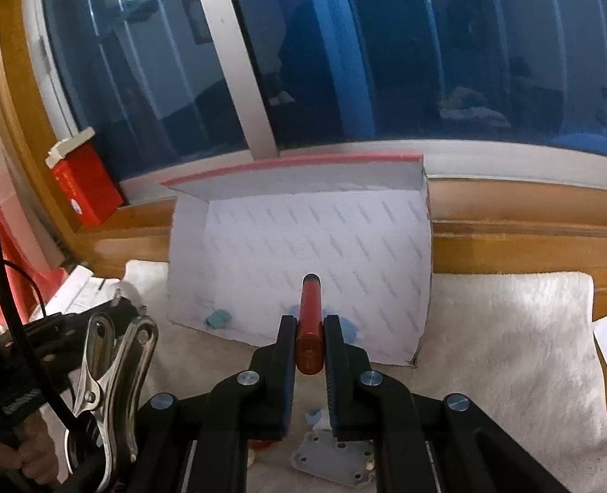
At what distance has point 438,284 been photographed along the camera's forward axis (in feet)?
0.866

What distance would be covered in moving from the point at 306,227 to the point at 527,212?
243 millimetres

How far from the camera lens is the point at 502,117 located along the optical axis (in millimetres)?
241

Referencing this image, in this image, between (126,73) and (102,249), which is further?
(102,249)

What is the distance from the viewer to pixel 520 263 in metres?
0.226

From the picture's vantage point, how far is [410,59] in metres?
0.248

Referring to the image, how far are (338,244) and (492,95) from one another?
9.95 inches

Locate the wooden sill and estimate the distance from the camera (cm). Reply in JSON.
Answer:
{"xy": [541, 238], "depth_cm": 20.3}

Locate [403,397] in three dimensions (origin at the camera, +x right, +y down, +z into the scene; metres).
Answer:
(0.028, 0.043, 0.068)

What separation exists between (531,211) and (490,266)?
80 mm

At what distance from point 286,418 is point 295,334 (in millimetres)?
41

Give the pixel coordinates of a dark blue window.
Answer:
(404, 59)

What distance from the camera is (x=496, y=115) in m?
0.244

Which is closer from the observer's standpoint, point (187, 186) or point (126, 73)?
point (187, 186)

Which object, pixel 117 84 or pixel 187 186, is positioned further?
pixel 117 84

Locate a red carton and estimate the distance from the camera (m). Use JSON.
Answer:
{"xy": [83, 183], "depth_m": 0.472}

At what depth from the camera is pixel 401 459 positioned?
0.047m

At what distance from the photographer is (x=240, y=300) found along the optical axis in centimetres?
31.3

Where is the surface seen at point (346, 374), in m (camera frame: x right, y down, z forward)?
(0.014, 0.041, 0.084)

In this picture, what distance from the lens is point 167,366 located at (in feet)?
0.940
